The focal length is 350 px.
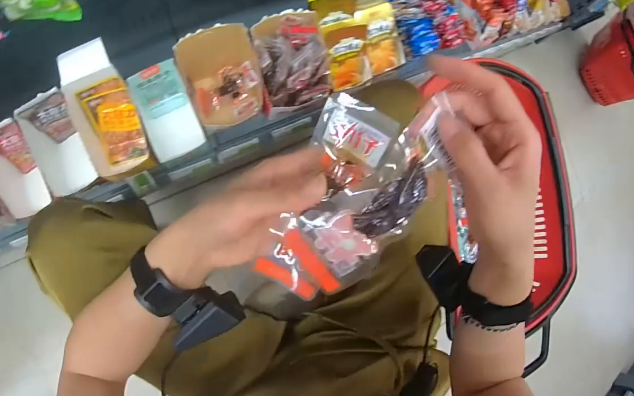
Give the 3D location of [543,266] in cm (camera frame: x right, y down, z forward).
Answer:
(45.4, 14.5, 57.5)

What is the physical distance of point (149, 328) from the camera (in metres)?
0.273

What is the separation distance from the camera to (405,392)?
37.1cm

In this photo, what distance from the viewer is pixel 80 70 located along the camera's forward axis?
1.312 feet

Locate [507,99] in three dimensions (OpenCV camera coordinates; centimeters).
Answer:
(11.9, -5.5, 18.4)

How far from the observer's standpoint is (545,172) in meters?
0.567

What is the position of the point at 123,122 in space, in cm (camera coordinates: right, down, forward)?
(-32.7, -12.6, 51.7)

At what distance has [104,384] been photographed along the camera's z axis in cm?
24.9

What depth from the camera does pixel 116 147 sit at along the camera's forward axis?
21.31 inches

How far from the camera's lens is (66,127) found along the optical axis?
50.2cm

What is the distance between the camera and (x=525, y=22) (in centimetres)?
72.2

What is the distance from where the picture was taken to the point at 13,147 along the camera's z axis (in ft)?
1.405
